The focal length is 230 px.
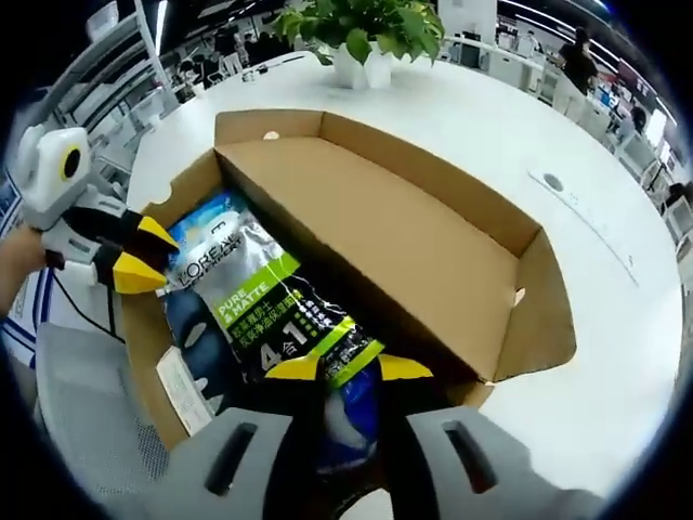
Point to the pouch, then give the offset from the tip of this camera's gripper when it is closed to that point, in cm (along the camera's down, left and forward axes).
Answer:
(265, 314), offset (-1.8, 6.3, 0.7)

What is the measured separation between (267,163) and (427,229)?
141 millimetres

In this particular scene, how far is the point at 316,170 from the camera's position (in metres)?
0.186

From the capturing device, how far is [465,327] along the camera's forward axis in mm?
90

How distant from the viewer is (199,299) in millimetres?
141

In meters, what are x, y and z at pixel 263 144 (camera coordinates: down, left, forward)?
(-0.124, 0.093, 0.220)

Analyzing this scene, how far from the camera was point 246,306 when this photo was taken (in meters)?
0.138

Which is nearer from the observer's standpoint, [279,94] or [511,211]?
[511,211]

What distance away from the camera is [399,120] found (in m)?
0.332

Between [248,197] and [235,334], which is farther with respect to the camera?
[248,197]

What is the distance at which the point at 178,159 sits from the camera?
40.3cm

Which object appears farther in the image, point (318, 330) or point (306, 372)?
point (318, 330)

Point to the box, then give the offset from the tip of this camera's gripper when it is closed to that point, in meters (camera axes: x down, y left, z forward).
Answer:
(433,250), offset (-0.059, -0.041, 0.005)

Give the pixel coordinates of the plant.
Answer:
(362, 33)

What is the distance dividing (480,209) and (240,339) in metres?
0.221

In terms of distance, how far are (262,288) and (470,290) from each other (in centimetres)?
12.8

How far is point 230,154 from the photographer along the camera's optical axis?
0.180 meters

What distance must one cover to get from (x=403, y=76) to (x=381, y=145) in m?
0.474

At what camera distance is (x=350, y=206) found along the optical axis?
0.148 m

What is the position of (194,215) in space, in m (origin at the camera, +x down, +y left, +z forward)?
(-0.046, 0.172, 0.212)

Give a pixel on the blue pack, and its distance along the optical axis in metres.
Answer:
(352, 406), 0.103 metres
